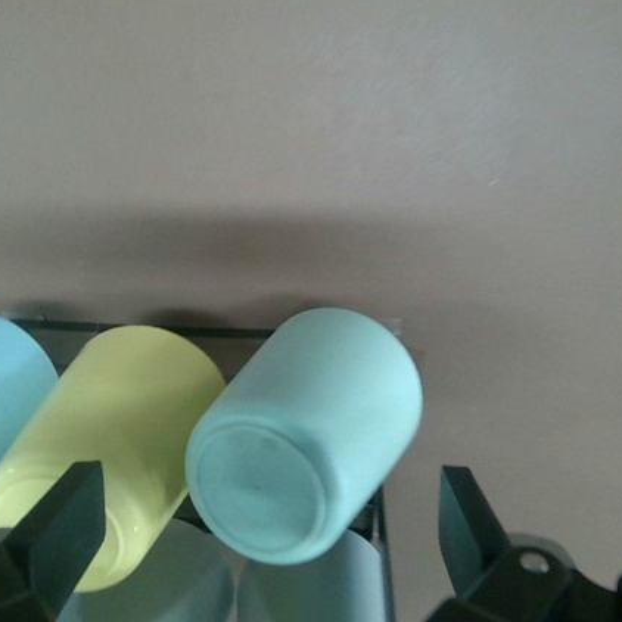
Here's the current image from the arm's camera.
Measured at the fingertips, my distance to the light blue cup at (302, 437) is 18 mm.
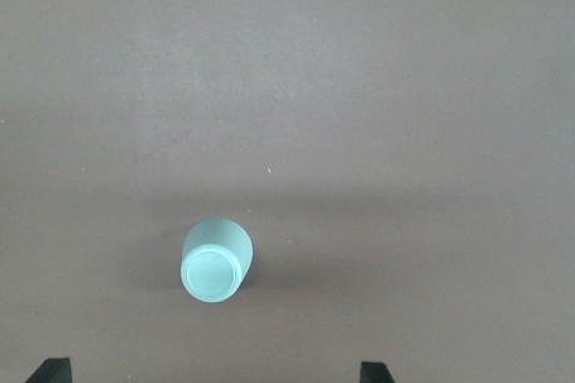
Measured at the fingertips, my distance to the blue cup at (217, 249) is 283 mm.
